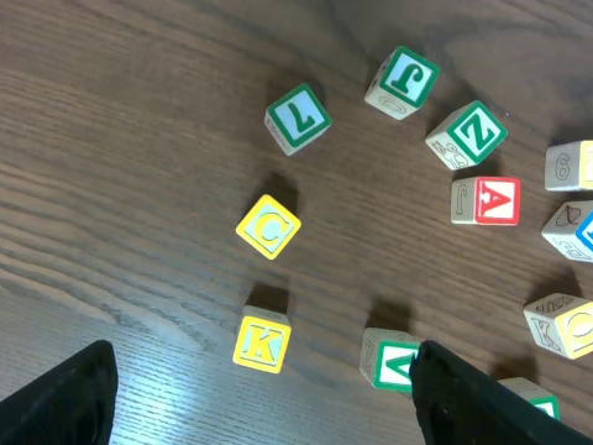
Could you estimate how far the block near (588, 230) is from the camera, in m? 0.253 meters
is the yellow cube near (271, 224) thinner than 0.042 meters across yep
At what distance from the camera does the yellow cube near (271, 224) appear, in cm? 24.4 centimeters
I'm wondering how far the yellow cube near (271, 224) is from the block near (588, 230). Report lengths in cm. 20.3 centimeters
